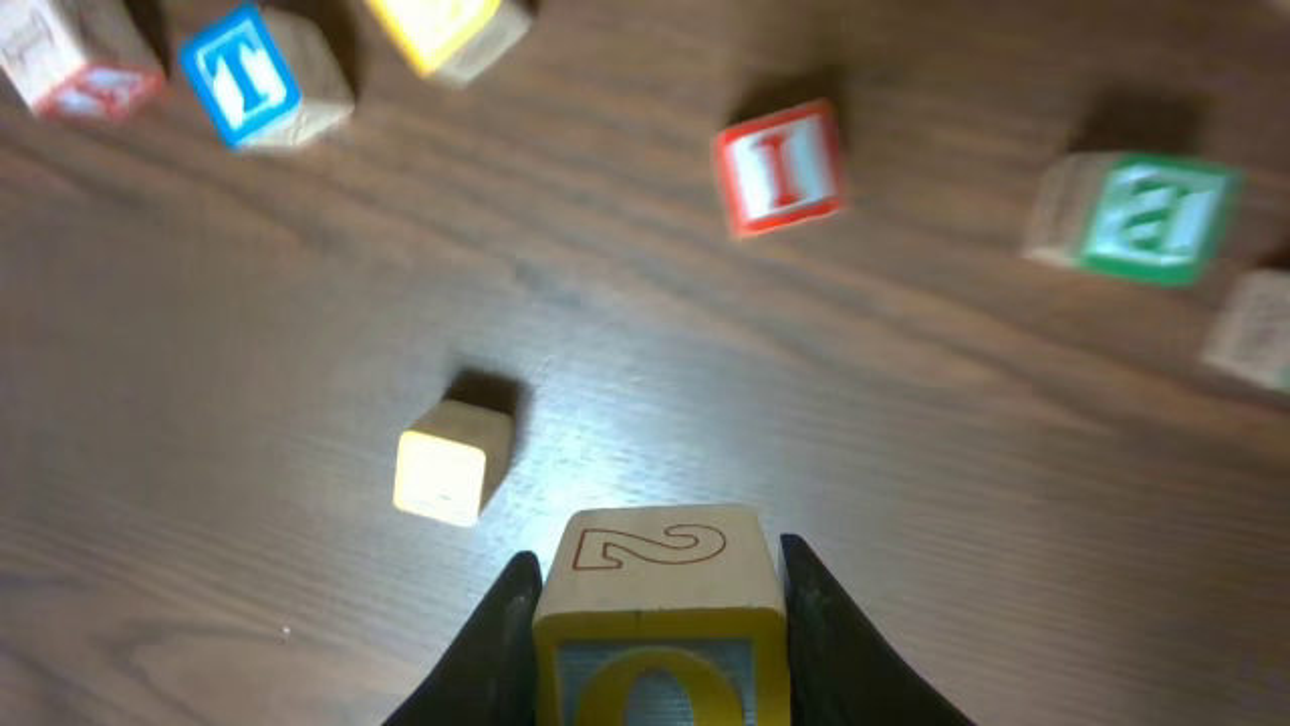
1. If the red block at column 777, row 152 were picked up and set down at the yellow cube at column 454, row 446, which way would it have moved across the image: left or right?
left
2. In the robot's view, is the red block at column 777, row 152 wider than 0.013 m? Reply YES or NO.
YES.
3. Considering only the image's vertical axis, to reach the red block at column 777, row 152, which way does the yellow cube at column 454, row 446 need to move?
up
